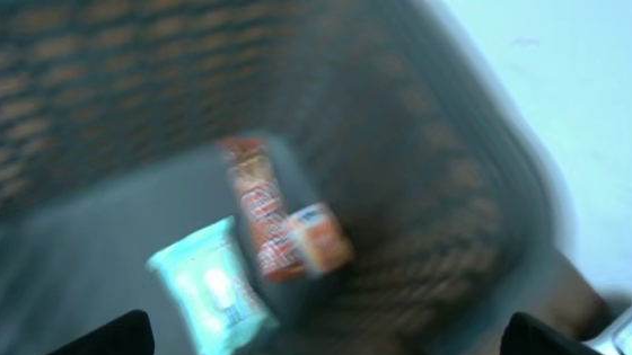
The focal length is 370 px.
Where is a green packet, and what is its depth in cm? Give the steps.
Location: (199, 265)
Edge pixels: (187, 236), (246, 343)
Size in the image = sqrt((246 - 187)**2 + (343 - 236)**2) = 122 px
Real size ~ 12.2 cm
Distance from the camera = focal length * real size / size in the image = 370 * 12.2 / 122 = 37.0 cm
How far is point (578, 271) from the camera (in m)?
0.605
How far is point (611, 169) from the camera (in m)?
0.496
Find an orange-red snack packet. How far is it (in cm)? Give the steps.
Location: (246, 156)
Edge pixels: (241, 139), (285, 279)
Size in the image = sqrt((285 - 241)**2 + (279 - 139)**2) = 147 px
Real size ~ 17.4 cm
Distance from the camera = focal length * real size / size in the image = 370 * 17.4 / 147 = 43.8 cm
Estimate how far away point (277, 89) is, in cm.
39.7
